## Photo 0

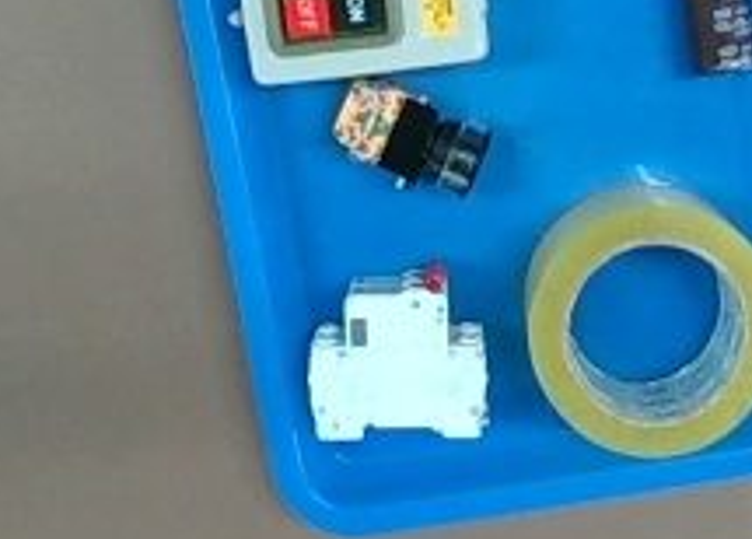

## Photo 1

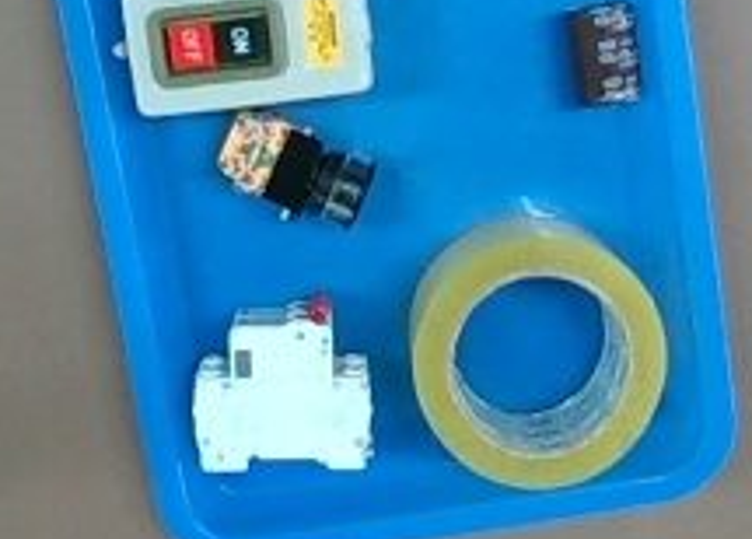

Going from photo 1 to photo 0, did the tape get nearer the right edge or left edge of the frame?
Right edge
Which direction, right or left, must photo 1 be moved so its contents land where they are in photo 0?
Right
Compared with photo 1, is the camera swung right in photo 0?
No
